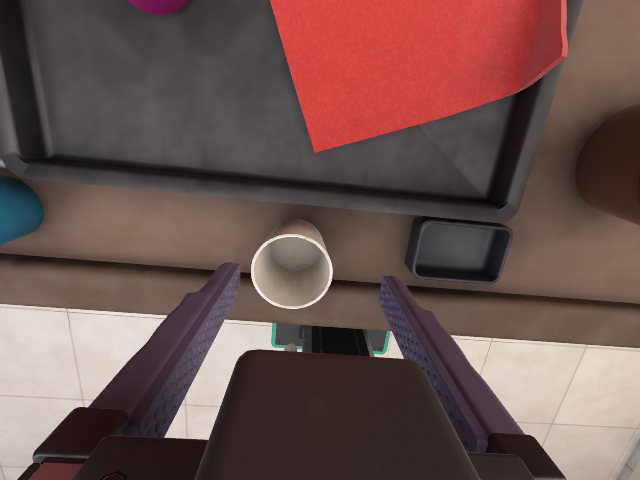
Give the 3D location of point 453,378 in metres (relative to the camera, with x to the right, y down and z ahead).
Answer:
(0.042, 0.044, 0.090)

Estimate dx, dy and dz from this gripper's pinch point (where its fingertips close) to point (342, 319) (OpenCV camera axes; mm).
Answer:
(28, 58, 133)

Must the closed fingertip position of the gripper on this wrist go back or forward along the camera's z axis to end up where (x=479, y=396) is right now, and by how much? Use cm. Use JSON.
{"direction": "back", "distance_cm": 8.3}

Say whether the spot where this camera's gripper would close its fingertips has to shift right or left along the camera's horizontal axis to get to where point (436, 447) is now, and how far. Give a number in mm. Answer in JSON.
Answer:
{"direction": "right", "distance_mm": 19}

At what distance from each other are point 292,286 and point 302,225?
57mm

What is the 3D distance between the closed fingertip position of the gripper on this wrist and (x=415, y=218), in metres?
0.160

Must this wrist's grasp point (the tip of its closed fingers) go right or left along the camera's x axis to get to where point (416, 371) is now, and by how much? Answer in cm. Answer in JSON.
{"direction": "right", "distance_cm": 2.0}

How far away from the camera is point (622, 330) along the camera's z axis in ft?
1.032

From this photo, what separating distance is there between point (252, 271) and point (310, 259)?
0.079 m

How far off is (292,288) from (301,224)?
2.30 inches

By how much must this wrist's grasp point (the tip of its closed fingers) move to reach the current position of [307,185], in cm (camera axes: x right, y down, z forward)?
(-0.6, -7.5, 9.7)

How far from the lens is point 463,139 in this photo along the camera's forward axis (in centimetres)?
26.1

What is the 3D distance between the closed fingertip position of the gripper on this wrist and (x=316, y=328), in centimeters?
69.8

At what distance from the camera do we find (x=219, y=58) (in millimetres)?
236

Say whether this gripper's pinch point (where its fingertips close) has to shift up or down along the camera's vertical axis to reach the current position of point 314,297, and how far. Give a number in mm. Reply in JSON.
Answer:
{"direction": "down", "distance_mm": 23}

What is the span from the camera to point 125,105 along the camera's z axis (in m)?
0.245

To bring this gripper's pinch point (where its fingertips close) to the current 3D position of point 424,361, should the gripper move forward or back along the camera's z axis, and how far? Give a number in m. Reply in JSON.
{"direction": "back", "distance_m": 0.064}

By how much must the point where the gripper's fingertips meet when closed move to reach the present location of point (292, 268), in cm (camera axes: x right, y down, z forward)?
(-2.3, 0.4, 12.6)

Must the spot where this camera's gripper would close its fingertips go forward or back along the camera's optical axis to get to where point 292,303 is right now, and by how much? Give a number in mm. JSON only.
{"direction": "forward", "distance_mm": 72}

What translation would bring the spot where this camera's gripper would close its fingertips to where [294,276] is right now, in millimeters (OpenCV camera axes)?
(-20, 11, 114)
